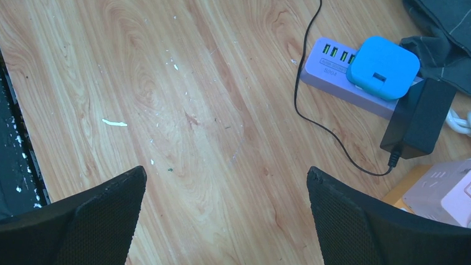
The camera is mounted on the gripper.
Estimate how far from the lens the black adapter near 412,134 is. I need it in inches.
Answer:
9.9 in.
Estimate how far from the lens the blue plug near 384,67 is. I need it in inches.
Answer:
11.3 in.
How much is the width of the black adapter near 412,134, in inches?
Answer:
1.9 in.
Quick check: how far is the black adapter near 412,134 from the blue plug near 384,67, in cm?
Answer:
8.2 cm.
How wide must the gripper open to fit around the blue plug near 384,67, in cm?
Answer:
6.6 cm.
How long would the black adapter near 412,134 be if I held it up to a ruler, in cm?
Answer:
8.2 cm.
